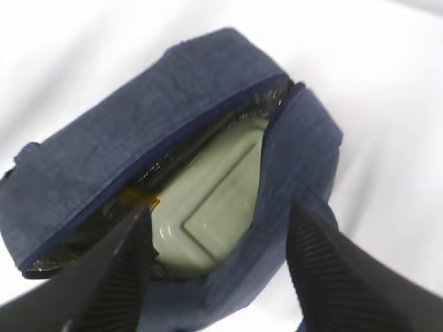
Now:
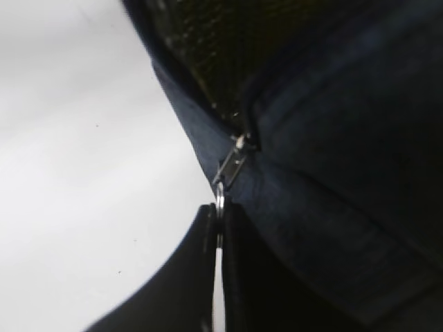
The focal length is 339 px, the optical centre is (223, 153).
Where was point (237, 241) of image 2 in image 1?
on the gripper
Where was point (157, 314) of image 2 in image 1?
on the gripper
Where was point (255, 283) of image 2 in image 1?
on the gripper
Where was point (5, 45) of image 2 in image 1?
out of view
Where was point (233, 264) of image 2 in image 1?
on the gripper
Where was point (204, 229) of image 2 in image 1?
on the gripper
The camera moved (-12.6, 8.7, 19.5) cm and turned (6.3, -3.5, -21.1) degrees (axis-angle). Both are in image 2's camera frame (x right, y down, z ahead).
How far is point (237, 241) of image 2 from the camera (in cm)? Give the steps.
Match in image 1: it moves with the camera, so can't triangulate
Depth by eye ~ 9.1 cm
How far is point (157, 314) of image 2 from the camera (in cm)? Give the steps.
Match in image 1: it moves with the camera, so can't triangulate
Depth by eye ~ 6.1 cm
